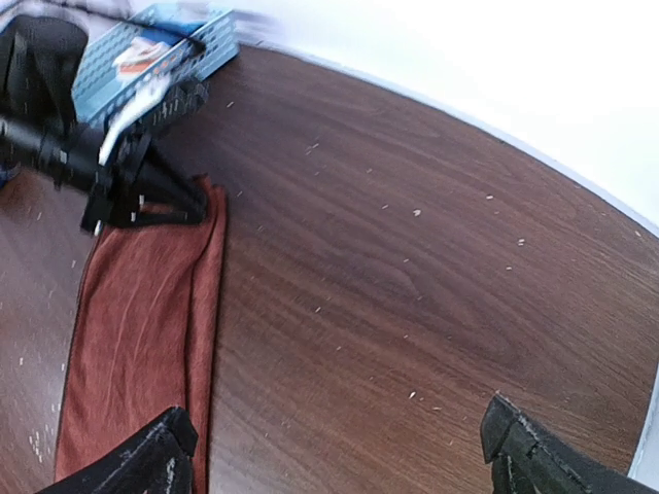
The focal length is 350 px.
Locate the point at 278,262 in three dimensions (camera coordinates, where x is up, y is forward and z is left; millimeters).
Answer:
(-16, 314, 51)

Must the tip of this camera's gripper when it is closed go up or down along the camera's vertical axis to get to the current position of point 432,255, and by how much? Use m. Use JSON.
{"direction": "up", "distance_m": 0.045}

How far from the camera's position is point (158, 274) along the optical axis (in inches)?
12.19

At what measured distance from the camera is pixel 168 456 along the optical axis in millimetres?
77

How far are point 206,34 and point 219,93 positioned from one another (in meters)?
0.09

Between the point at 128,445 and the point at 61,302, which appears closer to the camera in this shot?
the point at 128,445

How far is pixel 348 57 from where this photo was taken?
44.9cm

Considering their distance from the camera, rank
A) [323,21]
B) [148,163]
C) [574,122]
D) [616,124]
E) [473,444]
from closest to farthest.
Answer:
[473,444] → [148,163] → [616,124] → [574,122] → [323,21]

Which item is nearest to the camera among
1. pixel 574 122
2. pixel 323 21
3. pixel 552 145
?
pixel 574 122

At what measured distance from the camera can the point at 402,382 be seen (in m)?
0.26

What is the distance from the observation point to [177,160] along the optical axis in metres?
0.38

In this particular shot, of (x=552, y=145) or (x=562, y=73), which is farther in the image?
(x=552, y=145)

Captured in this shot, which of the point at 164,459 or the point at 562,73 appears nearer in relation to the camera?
the point at 164,459

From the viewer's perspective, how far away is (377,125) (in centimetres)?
39.5

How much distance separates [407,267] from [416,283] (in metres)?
0.02

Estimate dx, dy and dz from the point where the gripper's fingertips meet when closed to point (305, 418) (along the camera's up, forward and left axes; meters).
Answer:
(-0.082, 0.159, 0.025)

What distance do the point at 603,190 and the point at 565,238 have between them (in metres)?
0.12

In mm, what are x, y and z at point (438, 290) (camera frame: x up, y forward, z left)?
(-40, 299, -92)

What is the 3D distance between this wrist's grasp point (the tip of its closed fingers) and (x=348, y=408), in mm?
178

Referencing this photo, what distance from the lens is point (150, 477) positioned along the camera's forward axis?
69mm

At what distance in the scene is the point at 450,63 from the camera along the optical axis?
372mm

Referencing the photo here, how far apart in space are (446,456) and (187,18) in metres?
0.67

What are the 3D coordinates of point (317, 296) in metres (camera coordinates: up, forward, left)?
(-0.045, 0.298, 0.014)

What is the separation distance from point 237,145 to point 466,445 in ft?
1.26

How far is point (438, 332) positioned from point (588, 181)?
0.953 ft

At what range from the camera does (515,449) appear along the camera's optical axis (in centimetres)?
7.4

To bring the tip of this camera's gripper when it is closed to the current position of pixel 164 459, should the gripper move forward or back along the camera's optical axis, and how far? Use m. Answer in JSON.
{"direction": "back", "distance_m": 0.017}
